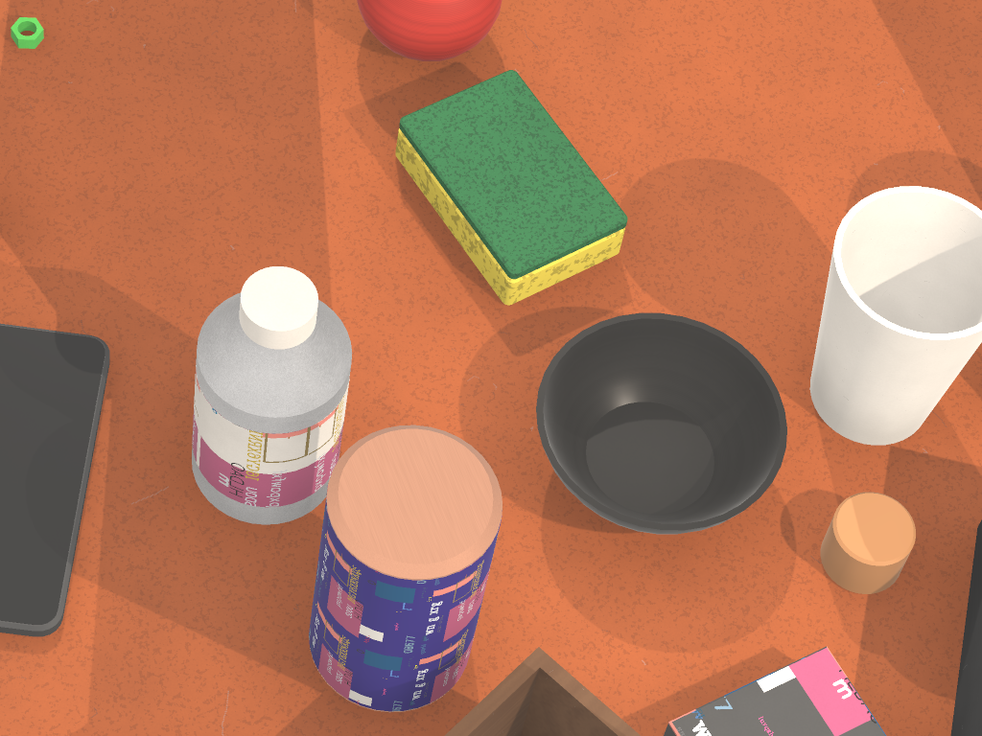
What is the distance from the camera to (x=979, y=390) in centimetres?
127.9

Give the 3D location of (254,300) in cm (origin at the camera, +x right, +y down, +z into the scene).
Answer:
(-9.1, -2.6, 111.3)

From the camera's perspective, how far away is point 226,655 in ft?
3.837

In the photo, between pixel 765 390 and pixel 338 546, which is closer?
pixel 338 546

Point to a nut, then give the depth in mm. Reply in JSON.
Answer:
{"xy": [27, 26], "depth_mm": 1324}

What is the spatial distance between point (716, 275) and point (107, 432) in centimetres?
28.2

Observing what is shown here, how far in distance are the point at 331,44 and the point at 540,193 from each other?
137 mm

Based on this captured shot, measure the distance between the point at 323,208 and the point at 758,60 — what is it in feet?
0.740

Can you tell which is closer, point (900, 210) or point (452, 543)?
point (452, 543)

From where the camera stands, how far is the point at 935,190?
1.205 meters

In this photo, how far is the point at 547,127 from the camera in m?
1.295

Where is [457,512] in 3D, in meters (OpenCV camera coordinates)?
(-0.012, 0.054, 1.076)

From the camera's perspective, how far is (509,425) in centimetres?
124.2

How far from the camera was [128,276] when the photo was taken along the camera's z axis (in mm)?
1261

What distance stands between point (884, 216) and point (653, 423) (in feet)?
0.437

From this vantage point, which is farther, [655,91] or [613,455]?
[655,91]

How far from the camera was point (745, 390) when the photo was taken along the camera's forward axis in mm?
1236

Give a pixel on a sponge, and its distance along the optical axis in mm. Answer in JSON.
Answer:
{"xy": [510, 186], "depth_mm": 1276}

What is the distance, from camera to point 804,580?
121.8 cm
